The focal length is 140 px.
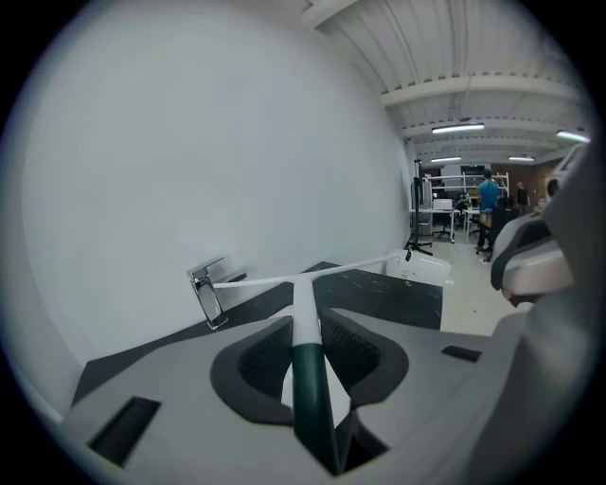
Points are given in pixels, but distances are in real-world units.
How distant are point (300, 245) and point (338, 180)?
0.461 m

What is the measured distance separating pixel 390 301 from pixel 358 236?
0.689 meters

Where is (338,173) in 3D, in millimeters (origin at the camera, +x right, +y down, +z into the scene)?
(200, -399, 771)

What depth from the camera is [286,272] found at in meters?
0.568

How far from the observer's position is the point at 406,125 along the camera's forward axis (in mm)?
2687

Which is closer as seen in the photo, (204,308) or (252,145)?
(204,308)

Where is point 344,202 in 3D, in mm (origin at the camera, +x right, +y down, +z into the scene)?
(243, -243, 829)

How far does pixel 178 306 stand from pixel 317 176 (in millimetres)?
739

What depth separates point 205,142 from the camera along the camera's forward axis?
0.319m

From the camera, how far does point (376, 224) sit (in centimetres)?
125.4

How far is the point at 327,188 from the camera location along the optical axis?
2.323 ft

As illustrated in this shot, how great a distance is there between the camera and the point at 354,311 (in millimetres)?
347

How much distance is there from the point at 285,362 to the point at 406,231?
11.607 ft

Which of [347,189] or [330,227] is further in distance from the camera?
[347,189]

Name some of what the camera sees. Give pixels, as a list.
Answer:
- squeegee (304, 294)

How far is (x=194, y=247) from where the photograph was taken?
1.114 feet

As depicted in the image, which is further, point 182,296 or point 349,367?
point 182,296

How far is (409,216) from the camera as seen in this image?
3045 mm
